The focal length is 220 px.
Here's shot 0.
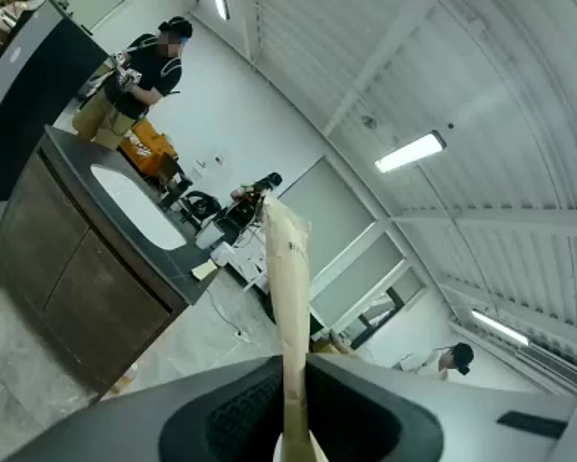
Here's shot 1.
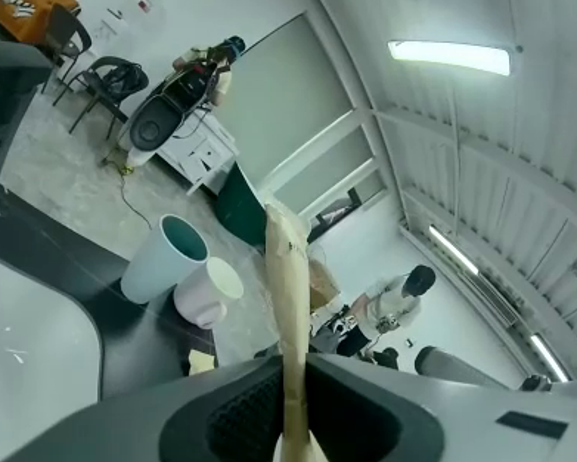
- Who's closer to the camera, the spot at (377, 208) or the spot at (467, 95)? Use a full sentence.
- Comparing how far the spot at (377, 208) and the spot at (467, 95) are from the camera, the nearer is the spot at (467, 95).
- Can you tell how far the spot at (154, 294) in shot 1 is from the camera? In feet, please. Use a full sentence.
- The spot at (154, 294) in shot 1 has a depth from the camera of 0.9 ft.
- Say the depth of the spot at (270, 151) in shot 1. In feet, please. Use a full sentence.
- The range from the camera to the spot at (270, 151) in shot 1 is 10.5 ft.
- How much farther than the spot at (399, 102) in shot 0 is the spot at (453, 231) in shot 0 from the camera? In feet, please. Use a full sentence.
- How much farther the spot at (453, 231) in shot 0 is than the spot at (399, 102) in shot 0 from the camera: 2.4 ft.
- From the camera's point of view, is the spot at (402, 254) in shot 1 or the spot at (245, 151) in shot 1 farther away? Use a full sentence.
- Of the spot at (245, 151) in shot 1 and the spot at (402, 254) in shot 1, the one farther from the camera is the spot at (402, 254) in shot 1.
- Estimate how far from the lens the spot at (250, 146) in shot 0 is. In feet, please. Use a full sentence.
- The distance from the camera to the spot at (250, 146) in shot 0 comes out to 12.1 ft.
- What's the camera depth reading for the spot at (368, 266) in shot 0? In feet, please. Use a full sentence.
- Looking through the camera, the spot at (368, 266) in shot 0 is about 13.5 ft away.
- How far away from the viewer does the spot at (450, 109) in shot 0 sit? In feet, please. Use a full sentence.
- Judging by eye, the spot at (450, 109) in shot 0 is 5.2 ft from the camera.
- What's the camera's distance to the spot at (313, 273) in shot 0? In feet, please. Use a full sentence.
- Measured from the camera, the spot at (313, 273) in shot 0 is 13.1 ft away.
